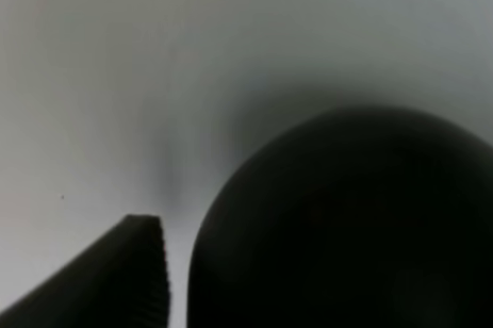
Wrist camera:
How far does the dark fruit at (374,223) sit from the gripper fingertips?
~4.1 centimeters
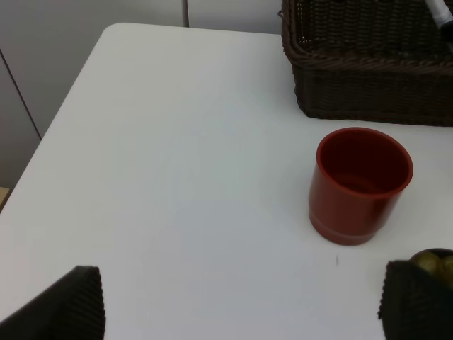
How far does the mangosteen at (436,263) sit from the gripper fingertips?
~27.5 centimeters
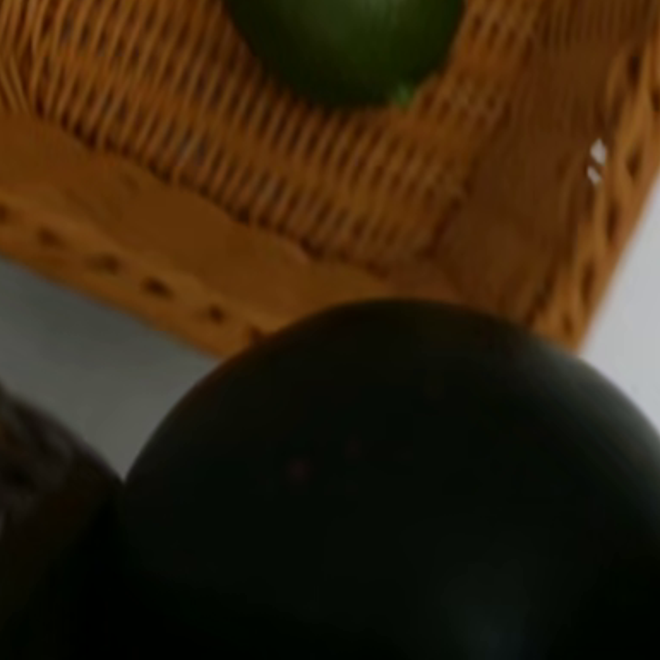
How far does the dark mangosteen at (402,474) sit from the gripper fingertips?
~4.3 centimeters
